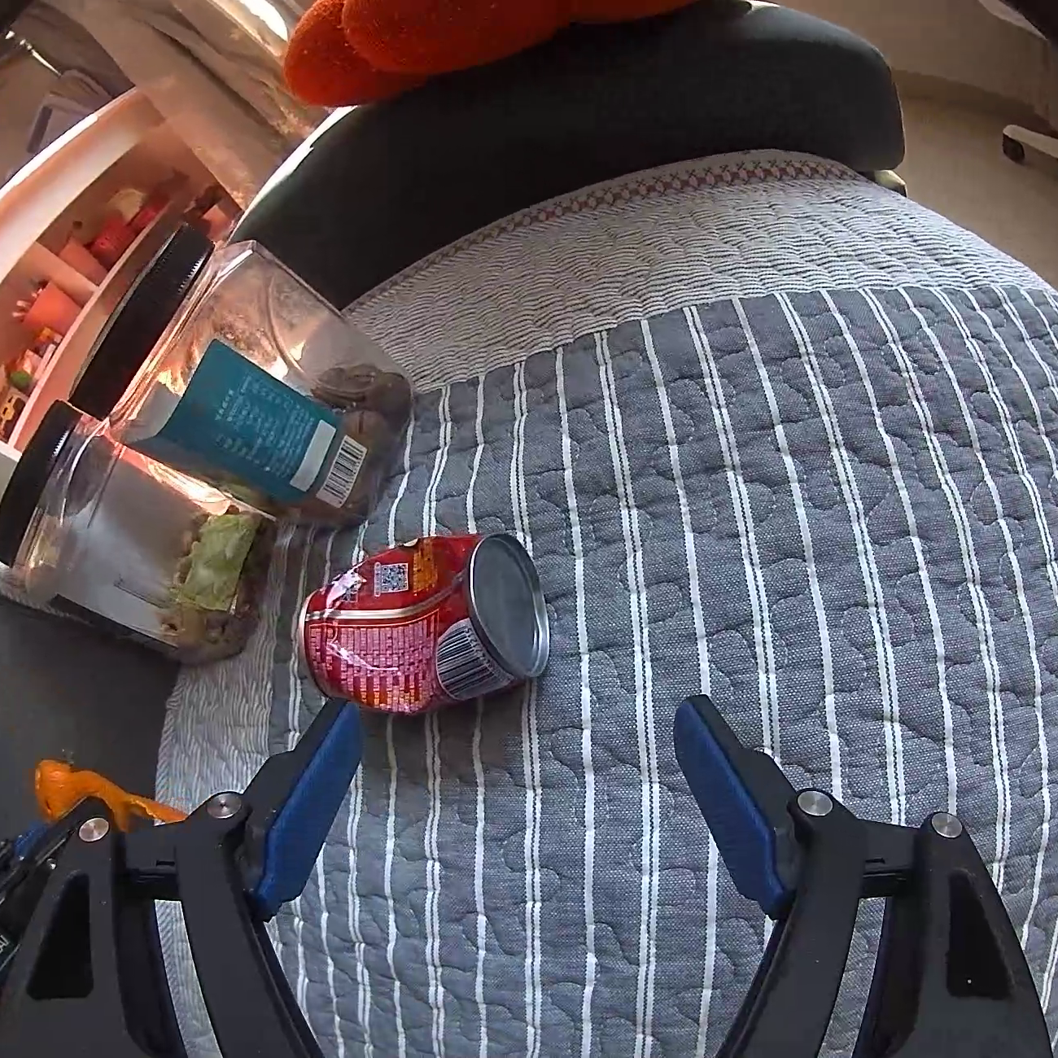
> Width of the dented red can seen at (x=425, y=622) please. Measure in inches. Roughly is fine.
Somewhere near 2in.
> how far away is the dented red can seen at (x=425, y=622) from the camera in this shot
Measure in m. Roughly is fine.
Its depth is about 0.16m.
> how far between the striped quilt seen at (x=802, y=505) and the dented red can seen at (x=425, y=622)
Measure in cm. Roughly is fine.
It comes to 14cm.
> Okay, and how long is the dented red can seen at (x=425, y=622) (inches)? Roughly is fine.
Approximately 4in.
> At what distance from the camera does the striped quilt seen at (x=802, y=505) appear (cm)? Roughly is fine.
About 16cm from the camera.
